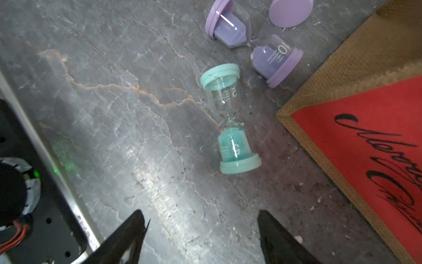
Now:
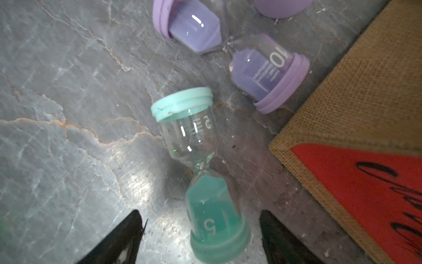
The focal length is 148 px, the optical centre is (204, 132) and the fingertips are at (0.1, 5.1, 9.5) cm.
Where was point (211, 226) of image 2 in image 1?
[237, 149]
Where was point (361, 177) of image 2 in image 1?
[339, 130]
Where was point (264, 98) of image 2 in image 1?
[272, 76]
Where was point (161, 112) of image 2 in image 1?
[209, 77]
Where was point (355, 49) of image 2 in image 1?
[340, 49]
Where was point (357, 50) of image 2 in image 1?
[341, 50]
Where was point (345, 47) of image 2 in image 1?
[334, 48]
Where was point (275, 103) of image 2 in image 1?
[279, 79]
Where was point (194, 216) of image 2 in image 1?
[225, 146]
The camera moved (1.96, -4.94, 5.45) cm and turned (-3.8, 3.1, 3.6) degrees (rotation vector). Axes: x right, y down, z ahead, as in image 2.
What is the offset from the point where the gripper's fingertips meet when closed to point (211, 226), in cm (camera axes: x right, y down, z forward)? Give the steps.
In image 1: (237, 149)
Lens distortion: small
With the camera's turn undone = (237, 149) rotated by (3.8, -3.1, -3.6) degrees = (229, 137)
Shift in y = 137 - 226 = -89 px
Pixels from centre = 137 - 132 = 5 px
Depth = (focal length * move down - pixels from centre * move ahead) / shift = (148 * (-4.94) - 5 * 5.45) / (-89) = (-731.12 - 27.25) / (-89) = -758.37 / (-89) = 8.5 cm
Right of the camera: about 0.4 cm
Down from the camera: about 5.1 cm
From the fingertips = (right, down, depth) - fingertips = (0.4, 5.1, 8.5) - (0.1, 5.1, 9.5) = (0.3, 0.0, -1.0) cm
Is that point where the fingertips would close? yes
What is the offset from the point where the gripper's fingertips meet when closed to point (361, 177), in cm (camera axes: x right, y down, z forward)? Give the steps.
In image 1: (339, 130)
Lens distortion: small
With the camera's turn undone = (339, 130) rotated by (3.8, -3.1, -3.6) degrees = (325, 113)
Shift in y = 113 - 177 = -64 px
Pixels from centre = 113 - 132 = -19 px
Depth = (focal length * move down - pixels from centre * move ahead) / shift = (148 * (-4.94) - (-19) * 5.45) / (-64) = (-731.12 - (-103.55)) / (-64) = -627.57 / (-64) = 9.8 cm
Right of the camera: about 10.4 cm
Down from the camera: about 2.8 cm
From the fingertips = (right, down, depth) - fingertips = (10.4, 2.8, 9.8) - (0.1, 5.1, 9.5) = (10.3, -2.3, 0.3) cm
Is that point where the fingertips would close? no
